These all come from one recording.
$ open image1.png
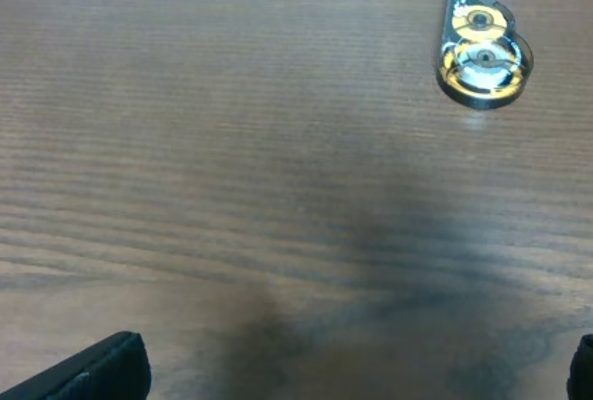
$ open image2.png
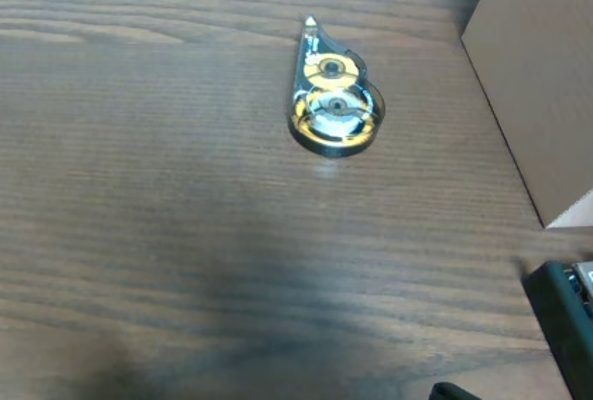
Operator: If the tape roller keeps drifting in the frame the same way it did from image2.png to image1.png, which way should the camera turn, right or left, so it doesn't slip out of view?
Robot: Right.
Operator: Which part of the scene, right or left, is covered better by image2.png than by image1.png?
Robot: Right.
